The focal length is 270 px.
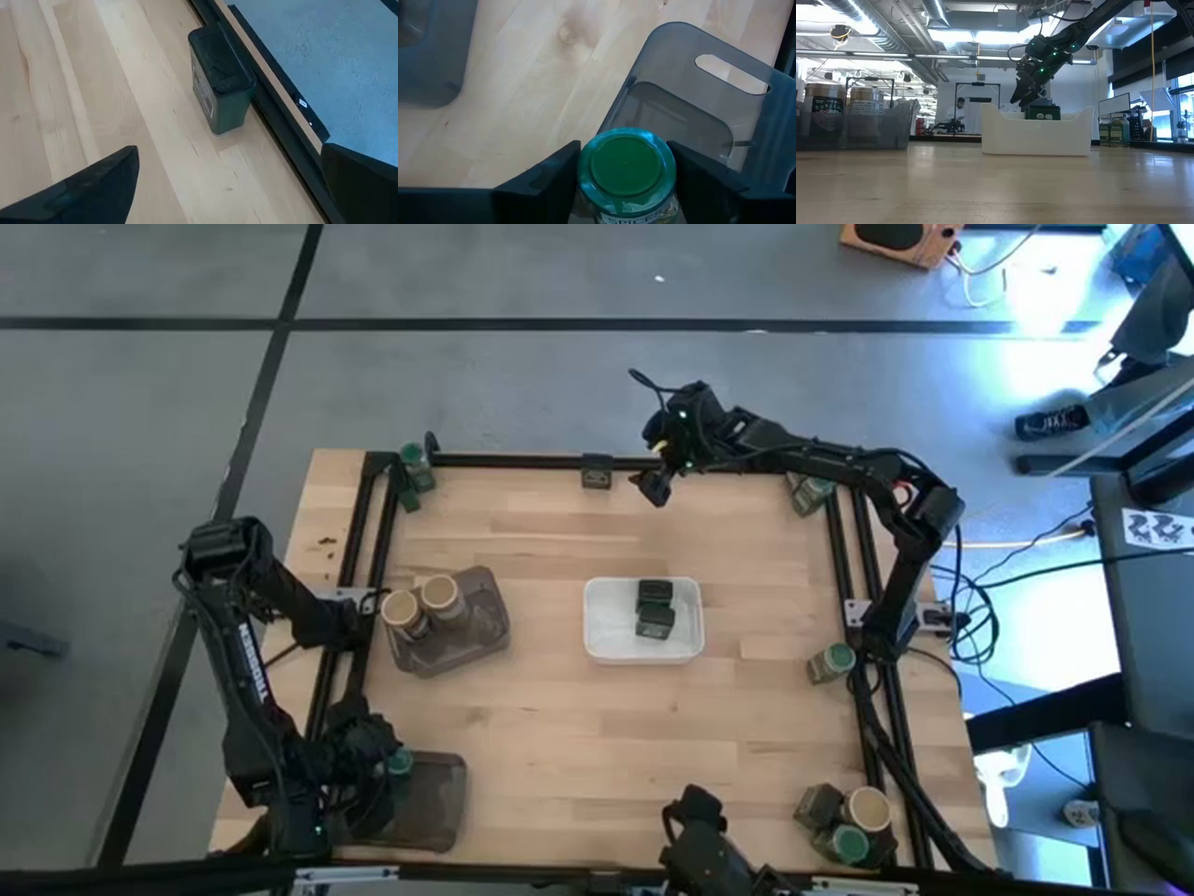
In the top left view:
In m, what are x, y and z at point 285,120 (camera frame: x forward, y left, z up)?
(0.234, -0.076, -0.007)

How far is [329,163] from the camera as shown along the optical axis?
0.314ft

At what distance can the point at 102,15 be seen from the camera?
0.314 m

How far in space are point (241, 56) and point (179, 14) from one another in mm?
153

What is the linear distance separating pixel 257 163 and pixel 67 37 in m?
0.246

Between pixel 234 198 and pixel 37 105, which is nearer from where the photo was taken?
pixel 234 198

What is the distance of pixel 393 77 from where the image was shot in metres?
1.180

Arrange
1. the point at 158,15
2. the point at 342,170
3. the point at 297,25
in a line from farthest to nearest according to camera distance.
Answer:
1. the point at 297,25
2. the point at 158,15
3. the point at 342,170

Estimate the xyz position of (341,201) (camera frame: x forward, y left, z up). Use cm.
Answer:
(8.9, -4.8, -3.0)

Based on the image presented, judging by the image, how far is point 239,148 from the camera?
24.1 centimetres

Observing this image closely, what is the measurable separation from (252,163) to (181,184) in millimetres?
64

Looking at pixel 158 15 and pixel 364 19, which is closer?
pixel 158 15

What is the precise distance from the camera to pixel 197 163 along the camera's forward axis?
0.237 metres

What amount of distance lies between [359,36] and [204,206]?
137.4 centimetres

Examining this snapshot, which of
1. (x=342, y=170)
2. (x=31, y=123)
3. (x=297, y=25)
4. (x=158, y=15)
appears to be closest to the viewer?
(x=342, y=170)

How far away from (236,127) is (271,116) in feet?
0.112

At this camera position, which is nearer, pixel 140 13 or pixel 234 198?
pixel 234 198

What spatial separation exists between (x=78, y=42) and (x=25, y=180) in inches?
6.03

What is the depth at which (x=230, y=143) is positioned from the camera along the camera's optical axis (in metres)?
0.244

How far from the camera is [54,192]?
6.6 centimetres

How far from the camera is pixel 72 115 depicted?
26.2 centimetres

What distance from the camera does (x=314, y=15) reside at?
1331 millimetres

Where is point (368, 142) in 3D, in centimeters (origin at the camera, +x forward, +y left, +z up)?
(105.7, -67.6, -12.2)
